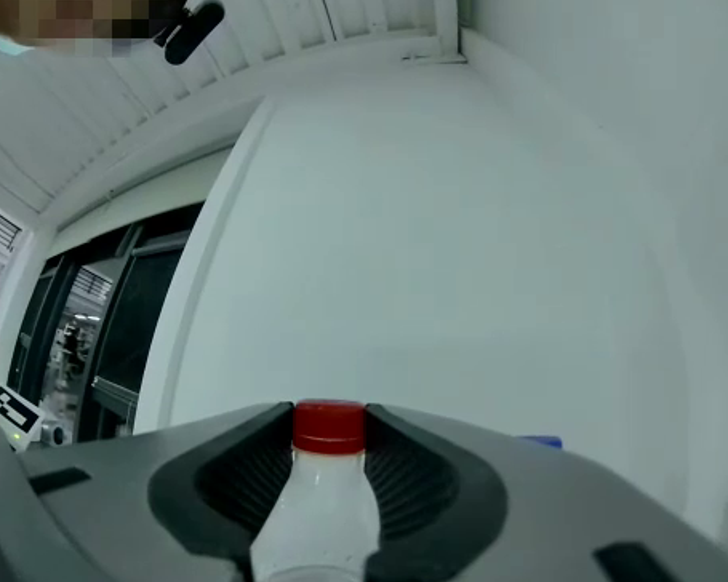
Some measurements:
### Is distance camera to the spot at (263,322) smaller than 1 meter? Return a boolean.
true

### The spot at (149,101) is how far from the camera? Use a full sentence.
From where the picture was taken, the spot at (149,101) is about 1.082 meters away.

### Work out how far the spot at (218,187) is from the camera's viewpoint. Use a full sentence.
Relative to the camera, the spot at (218,187) sits at a depth of 0.668 meters.

